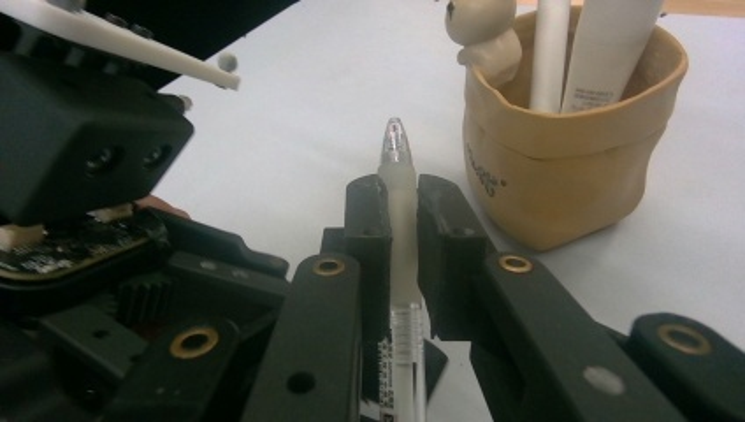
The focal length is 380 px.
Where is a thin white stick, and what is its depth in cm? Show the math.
Location: (549, 53)
Edge pixels: (534, 54), (564, 57)
Size in pixels = √((564 − 534)² + (57 − 54)²) = 30 px
True size ≈ 1.2 cm
Distance from the camera = focal length × true size / size in pixels = 380 × 1.2 / 30 = 15.2 cm
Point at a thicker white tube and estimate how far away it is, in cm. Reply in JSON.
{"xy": [605, 46], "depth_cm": 13.2}
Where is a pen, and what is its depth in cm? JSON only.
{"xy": [401, 231], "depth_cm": 9.0}
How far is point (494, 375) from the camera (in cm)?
7.0
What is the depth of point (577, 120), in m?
0.119
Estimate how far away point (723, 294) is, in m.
0.145
